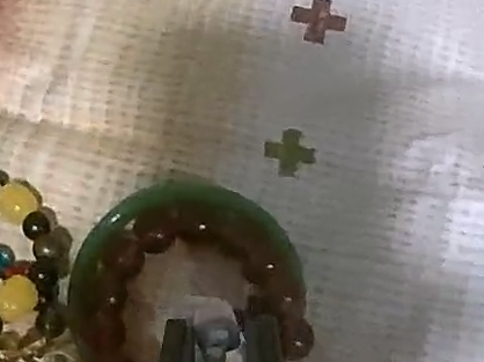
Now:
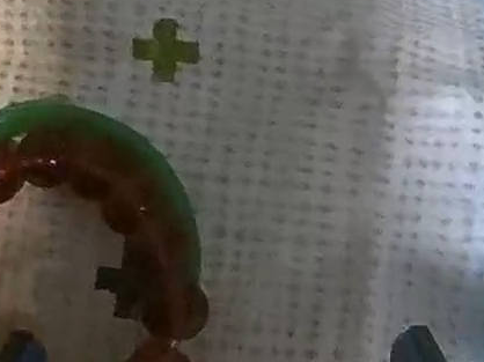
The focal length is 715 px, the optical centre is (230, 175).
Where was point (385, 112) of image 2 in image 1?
[446, 211]
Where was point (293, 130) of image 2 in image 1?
[379, 219]
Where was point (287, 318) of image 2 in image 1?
[366, 354]
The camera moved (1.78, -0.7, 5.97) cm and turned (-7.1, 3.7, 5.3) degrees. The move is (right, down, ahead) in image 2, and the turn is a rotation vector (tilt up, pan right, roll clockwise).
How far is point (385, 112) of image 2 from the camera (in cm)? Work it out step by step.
Match in image 1: (446, 211)
Lens distortion: too large to triangulate
Estimated depth ≈ 16.3 cm
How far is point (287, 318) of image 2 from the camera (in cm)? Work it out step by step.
Match in image 1: (366, 354)
Lens distortion: too large to triangulate
Estimated depth ≈ 15.2 cm
